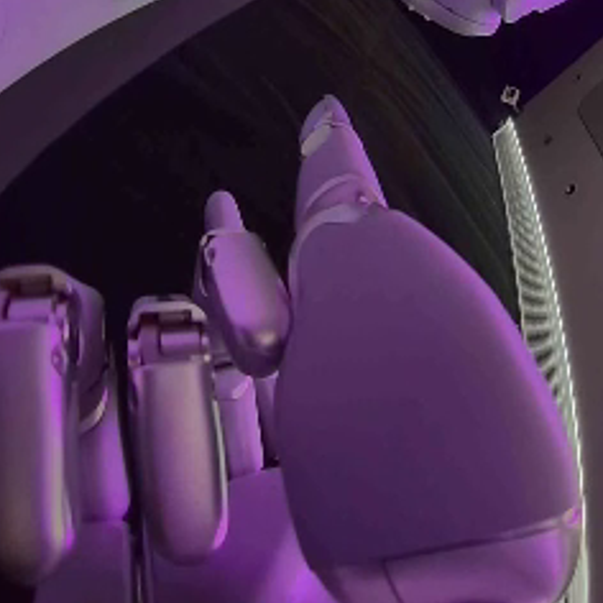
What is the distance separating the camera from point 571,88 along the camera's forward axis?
72.56 inches

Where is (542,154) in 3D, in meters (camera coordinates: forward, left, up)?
(1.900, -1.642, 0.773)

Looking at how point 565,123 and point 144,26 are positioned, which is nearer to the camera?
point 144,26

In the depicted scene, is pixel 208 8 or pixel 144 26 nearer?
pixel 144 26

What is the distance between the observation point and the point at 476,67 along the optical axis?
2.114 metres

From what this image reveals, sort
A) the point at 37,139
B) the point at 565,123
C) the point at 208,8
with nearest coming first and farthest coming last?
the point at 37,139 < the point at 208,8 < the point at 565,123

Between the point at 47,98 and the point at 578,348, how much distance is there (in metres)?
1.835

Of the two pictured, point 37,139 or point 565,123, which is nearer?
point 37,139

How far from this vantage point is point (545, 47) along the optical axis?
6.248ft

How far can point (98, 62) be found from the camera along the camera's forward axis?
272 millimetres

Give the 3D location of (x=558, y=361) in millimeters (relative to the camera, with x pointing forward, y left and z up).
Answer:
(1329, -1184, -248)

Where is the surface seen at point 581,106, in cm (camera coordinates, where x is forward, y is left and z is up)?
(170.8, -190.4, 102.8)

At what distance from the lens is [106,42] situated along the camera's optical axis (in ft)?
0.856

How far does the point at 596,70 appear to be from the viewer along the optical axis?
1.659 m

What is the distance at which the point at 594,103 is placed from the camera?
1614mm

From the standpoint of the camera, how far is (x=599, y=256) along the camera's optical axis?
4.315ft

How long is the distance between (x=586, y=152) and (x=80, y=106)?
241.5cm

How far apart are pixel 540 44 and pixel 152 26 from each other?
9.298 ft

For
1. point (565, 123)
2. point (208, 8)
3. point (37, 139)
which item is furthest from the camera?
point (565, 123)

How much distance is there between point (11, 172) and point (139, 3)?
171 millimetres

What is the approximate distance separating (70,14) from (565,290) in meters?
1.959

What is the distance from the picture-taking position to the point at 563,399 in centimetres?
123.2
